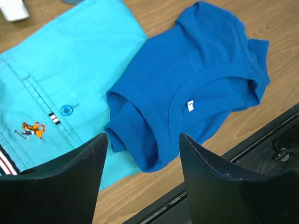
From the camera, how far is the folded turquoise garment at pixel (x=61, y=79)? Tell me briefly. Answer: The folded turquoise garment at pixel (x=61, y=79) is at a depth of 26.1 centimetres.
From the camera, how far is the small white label at pixel (x=190, y=106)? Tell me briefly. Answer: The small white label at pixel (x=190, y=106) is at a depth of 29.1 centimetres.
From the camera, how far is pixel (x=190, y=58)? Tell me briefly. Answer: Pixel (x=190, y=58) is at a depth of 30.4 centimetres.
From the camera, how far is pixel (x=22, y=36)? Tell me briefly. Answer: Pixel (x=22, y=36) is at a depth of 27.2 centimetres.
